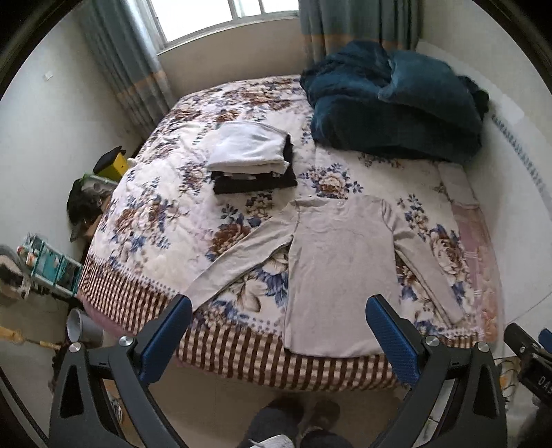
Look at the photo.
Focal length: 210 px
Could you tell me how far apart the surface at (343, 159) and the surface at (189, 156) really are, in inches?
26.2 inches
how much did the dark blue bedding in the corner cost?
Can't tell from a photo
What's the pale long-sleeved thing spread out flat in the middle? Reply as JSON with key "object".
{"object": "shirt"}
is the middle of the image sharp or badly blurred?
Reasonably sharp
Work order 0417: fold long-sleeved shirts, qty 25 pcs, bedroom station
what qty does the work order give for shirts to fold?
The work order gives 25 pcs.
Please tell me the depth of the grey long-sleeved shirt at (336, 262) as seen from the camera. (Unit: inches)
21.4 inches
